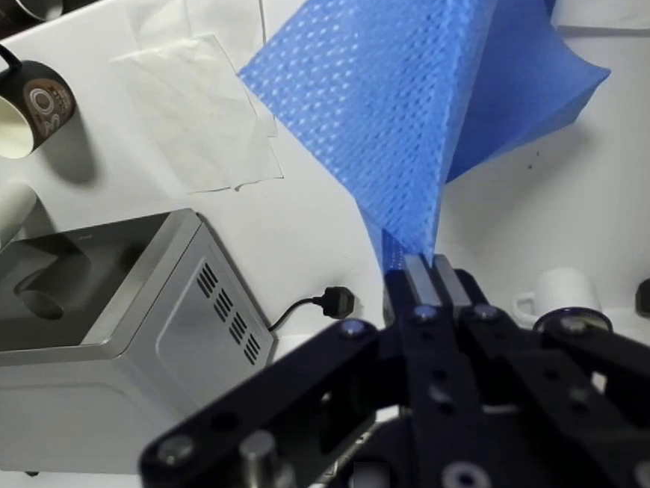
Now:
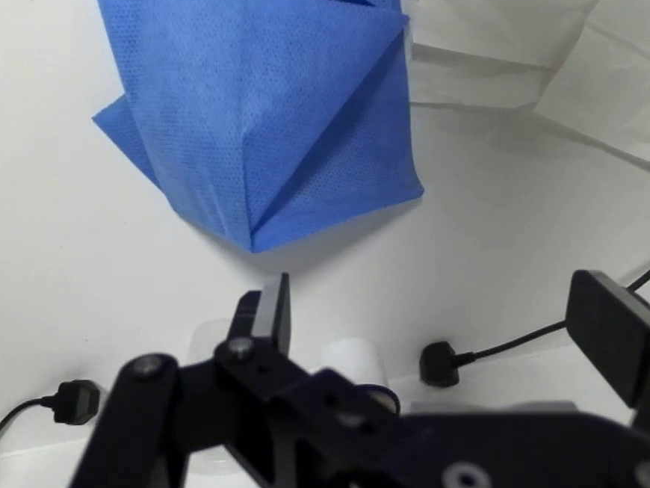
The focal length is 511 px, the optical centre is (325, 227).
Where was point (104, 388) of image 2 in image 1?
[356, 295]
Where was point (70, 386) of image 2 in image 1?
[333, 291]
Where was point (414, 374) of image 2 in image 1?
[629, 305]
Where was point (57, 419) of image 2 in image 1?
[325, 313]
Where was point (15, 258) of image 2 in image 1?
[300, 195]
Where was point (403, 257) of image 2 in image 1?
[620, 195]
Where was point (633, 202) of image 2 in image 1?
out of view
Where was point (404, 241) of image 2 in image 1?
[622, 180]
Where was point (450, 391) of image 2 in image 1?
out of view
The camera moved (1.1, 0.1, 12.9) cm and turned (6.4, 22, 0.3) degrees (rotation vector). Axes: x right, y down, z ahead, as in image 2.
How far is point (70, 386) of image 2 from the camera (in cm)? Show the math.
In image 1: (333, 291)
Lens distortion: small
Without the rotation = (333, 291) rotated by (-6.4, -22, -0.3) degrees = (126, 358)
Disparity in x = 126 − 70 = 56 px
Pixels from centre = 126 − 325 = -199 px
Depth = (focal length × move right − pixels from centre × move ahead) / disparity = (511 × 1.1 − (-199) × 12.9) / 56 = (562.1 − (-2567.1)) / 56 = 3129.2 / 56 = 55.9 cm
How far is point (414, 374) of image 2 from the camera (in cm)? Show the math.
In image 1: (629, 305)
Lens distortion: small
Without the rotation = (629, 305) rotated by (-6.4, -22, -0.3) degrees = (408, 350)
Disparity in y = 350 − 374 = -24 px
Pixels from centre = 350 − 227 = 123 px
Depth = (focal length × move down − pixels from centre × move ahead) / disparity = (511 × 0.1 − 123 × 12.9) / (-24) = (51.1 − 1586.7) / (-24) = -1535.6 / (-24) = 64.0 cm
